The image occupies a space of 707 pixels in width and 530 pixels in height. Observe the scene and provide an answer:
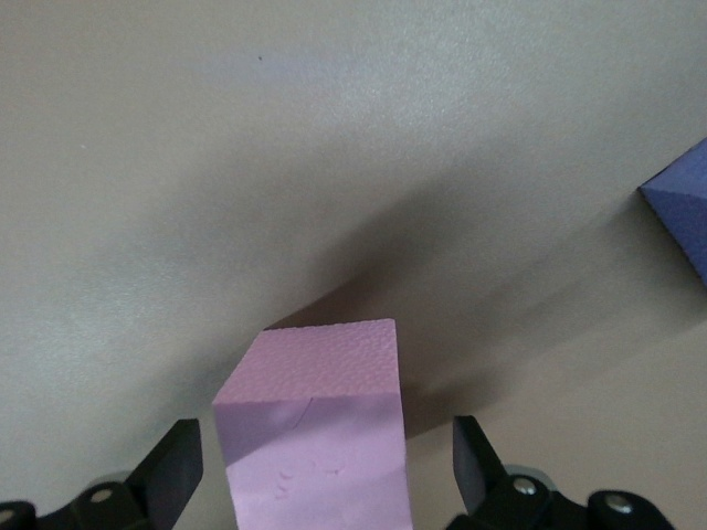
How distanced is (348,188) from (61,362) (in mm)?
156

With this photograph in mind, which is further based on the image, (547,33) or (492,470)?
(547,33)

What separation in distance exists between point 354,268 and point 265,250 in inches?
1.47

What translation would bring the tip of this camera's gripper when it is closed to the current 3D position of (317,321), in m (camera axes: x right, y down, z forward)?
(-0.006, -0.036, 0.020)

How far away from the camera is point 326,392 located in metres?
0.130

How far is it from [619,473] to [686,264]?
10.1cm

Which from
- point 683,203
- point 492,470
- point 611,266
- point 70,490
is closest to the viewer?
point 492,470

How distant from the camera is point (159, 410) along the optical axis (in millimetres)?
200

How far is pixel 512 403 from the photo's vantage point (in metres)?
0.189

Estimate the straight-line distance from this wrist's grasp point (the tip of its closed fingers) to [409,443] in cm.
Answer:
5.4

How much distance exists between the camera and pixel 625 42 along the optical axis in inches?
5.90

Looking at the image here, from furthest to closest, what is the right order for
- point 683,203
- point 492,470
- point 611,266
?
point 611,266 → point 683,203 → point 492,470

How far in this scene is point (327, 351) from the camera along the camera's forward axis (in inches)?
6.21

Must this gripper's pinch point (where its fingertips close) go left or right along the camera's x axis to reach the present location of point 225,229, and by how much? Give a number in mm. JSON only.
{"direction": "left", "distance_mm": 43}

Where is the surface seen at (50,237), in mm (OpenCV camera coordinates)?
(-130, -12, 180)

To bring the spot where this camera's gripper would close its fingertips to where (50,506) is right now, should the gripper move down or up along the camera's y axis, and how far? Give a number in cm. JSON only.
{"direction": "down", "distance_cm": 6.4}

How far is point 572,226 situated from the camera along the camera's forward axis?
167 mm

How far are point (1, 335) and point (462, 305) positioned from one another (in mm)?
208

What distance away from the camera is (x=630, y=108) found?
155 mm

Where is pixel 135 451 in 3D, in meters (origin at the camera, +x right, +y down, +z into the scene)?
(-0.108, 0.090, 0.207)

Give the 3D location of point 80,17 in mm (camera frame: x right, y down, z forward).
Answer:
(-102, -93, 157)

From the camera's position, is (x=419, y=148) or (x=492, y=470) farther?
(x=419, y=148)

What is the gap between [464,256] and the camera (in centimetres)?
17.3

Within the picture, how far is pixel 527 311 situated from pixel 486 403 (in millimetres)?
46

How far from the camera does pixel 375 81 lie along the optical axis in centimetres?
15.8

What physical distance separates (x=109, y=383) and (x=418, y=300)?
147 millimetres

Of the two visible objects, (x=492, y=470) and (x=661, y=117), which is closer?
(x=492, y=470)
